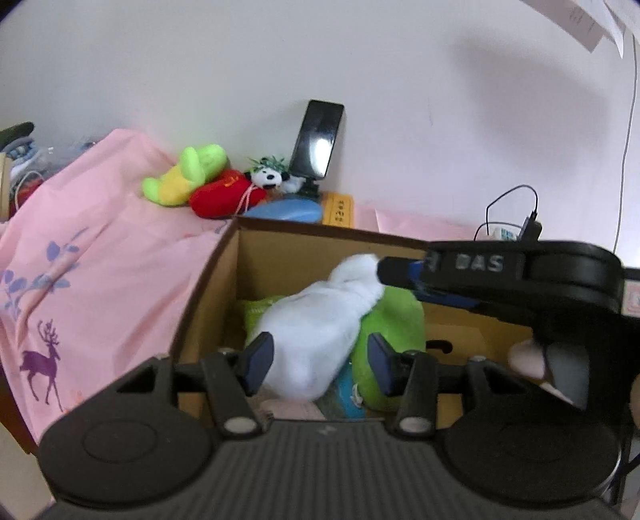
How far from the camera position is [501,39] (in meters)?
0.396

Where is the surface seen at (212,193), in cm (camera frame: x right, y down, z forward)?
(-19.6, -12.1, 45.6)

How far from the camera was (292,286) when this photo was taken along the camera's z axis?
0.297 metres

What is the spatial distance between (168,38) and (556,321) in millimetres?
754

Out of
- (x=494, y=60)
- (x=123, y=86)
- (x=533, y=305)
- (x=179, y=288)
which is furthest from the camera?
(x=123, y=86)

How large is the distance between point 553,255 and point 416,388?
5.7 centimetres

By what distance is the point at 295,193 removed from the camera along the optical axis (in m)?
0.573

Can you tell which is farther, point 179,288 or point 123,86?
point 123,86

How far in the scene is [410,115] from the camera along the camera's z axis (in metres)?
0.518

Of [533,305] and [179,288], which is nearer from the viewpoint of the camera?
[533,305]

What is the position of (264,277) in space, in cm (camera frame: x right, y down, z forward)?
(-6.5, 1.1, 28.8)

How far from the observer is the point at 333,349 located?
0.198 metres

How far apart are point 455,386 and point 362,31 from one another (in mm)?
590

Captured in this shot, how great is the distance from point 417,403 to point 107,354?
0.979 feet

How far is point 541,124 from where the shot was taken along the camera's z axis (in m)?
0.482

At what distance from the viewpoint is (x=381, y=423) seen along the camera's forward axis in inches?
2.39

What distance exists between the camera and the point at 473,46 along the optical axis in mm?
418

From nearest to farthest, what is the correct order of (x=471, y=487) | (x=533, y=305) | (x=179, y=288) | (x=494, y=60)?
(x=471, y=487) → (x=533, y=305) → (x=179, y=288) → (x=494, y=60)

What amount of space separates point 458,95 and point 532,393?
0.595 metres

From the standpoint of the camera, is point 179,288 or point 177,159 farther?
point 177,159

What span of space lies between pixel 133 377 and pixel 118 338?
232 mm

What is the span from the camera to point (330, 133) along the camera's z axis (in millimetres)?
510

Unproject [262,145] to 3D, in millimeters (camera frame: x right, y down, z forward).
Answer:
(-141, -249, 566)
